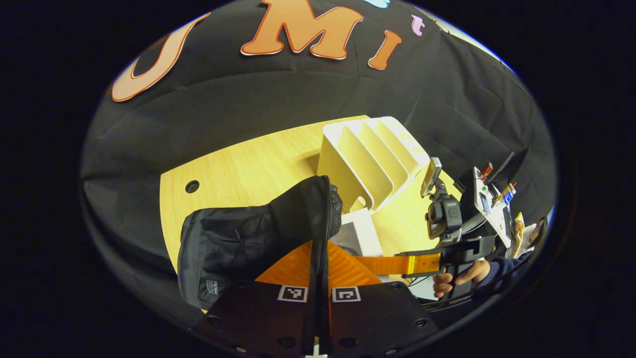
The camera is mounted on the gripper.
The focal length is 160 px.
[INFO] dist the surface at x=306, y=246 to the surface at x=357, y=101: 81.3 cm
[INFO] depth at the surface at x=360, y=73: 52.6 cm
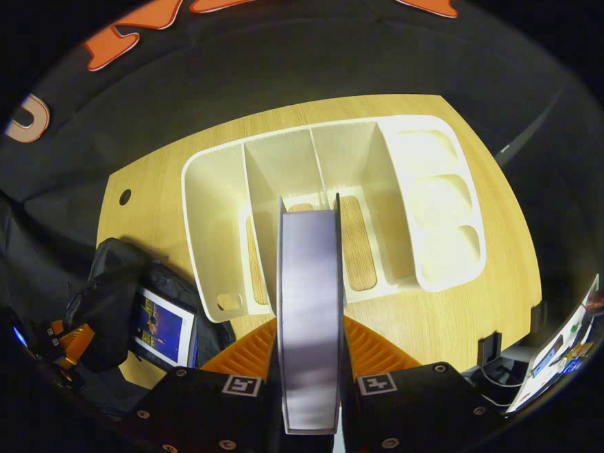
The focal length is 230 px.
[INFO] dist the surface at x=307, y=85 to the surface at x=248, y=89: 12.7 cm
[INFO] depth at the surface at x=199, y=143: 49.0 cm
